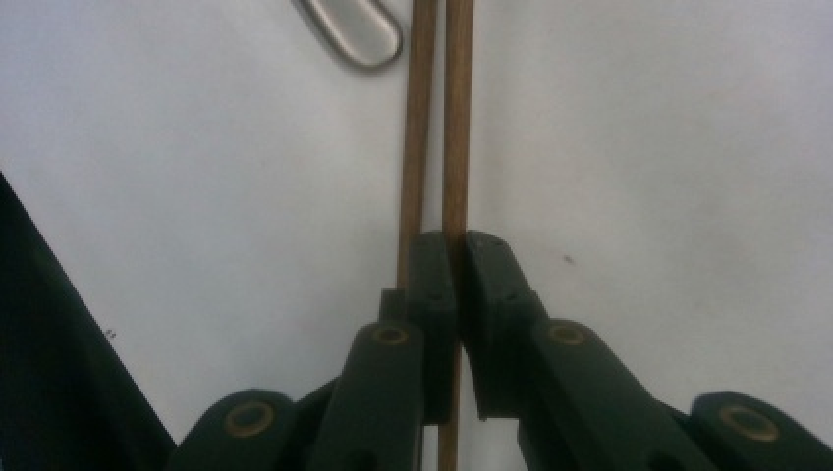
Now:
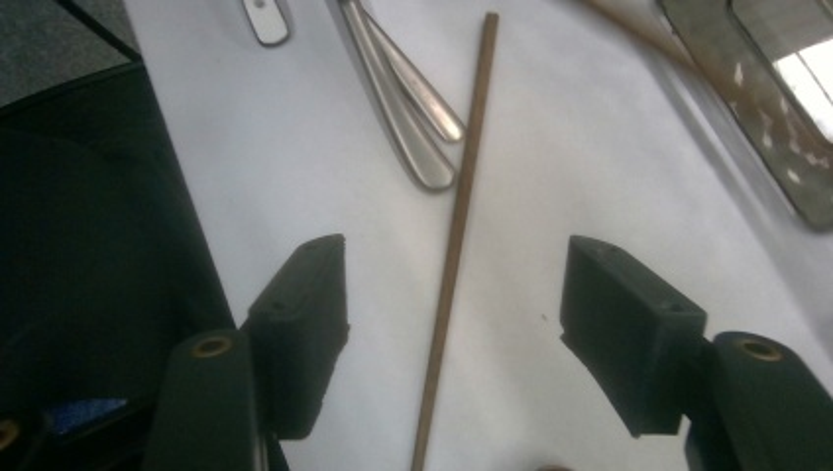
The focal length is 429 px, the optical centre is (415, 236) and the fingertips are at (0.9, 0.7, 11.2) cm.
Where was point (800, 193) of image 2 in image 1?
out of view
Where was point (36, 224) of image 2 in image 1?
out of view
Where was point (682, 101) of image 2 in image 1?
out of view
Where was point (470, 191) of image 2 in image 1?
[432, 58]
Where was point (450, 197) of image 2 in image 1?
[401, 73]
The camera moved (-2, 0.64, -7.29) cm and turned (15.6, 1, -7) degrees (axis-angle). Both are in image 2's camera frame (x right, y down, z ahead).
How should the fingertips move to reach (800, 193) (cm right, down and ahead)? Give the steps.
Same point in image 1: out of view, so can't triangulate
Depth by eye ≈ 20.2 cm
Right of the camera ≈ 18.3 cm
Down from the camera ≈ -2.0 cm
Offset = (right, down, depth) − fingertips = (18.3, -2.0, 20.2) − (0.9, 0.7, 11.2) = (17.4, -2.7, 9.0) cm
Between the fingers? no
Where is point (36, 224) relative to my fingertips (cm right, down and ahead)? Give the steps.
Same point in image 1: out of view, so can't triangulate
Depth by eye ≈ 21.8 cm
Right of the camera ≈ -19.5 cm
Down from the camera ≈ -0.6 cm
Offset = (right, down, depth) − fingertips = (-19.5, -0.6, 21.8) − (0.9, 0.7, 11.2) = (-20.4, -1.3, 10.6) cm
Between the fingers? no
